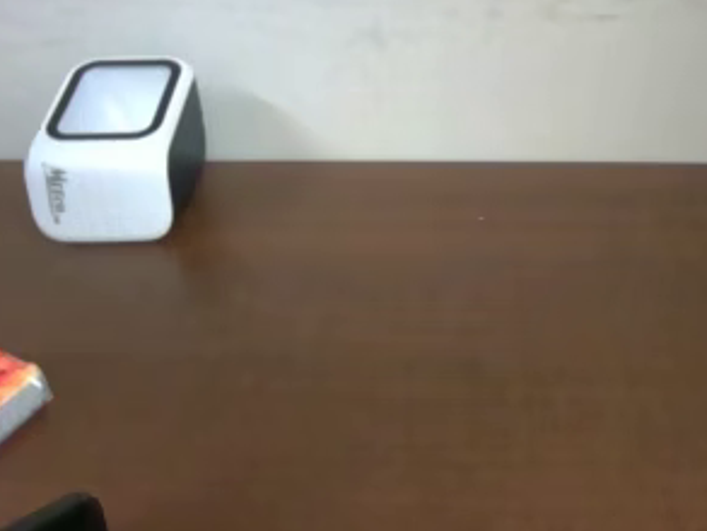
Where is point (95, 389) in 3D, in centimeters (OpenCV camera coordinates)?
(-12.4, 6.1, 41.4)

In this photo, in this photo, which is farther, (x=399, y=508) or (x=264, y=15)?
(x=264, y=15)

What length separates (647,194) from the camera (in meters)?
0.55

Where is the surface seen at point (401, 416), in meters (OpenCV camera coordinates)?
(0.024, 0.071, 0.370)

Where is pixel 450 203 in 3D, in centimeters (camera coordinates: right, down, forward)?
(7.1, -4.5, 56.3)

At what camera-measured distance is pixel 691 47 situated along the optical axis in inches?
21.60

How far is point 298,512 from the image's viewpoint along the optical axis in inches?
12.88

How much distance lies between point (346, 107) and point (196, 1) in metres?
0.13

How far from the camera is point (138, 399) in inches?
15.93

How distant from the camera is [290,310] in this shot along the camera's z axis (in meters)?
0.46

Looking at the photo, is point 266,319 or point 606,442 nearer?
point 606,442

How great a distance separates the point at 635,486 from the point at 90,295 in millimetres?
332

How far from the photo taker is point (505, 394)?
1.232 feet

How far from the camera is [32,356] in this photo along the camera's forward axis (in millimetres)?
445

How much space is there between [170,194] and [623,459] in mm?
334

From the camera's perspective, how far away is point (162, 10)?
61.0cm

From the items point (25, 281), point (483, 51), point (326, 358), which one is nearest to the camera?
point (326, 358)

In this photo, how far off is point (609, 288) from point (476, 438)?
0.492 ft

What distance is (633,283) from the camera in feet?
1.48

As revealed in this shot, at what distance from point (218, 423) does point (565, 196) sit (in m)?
0.30

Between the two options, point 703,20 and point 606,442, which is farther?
point 703,20

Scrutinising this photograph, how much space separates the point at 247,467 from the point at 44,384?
0.11 meters

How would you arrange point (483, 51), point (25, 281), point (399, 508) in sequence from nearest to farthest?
point (399, 508), point (25, 281), point (483, 51)
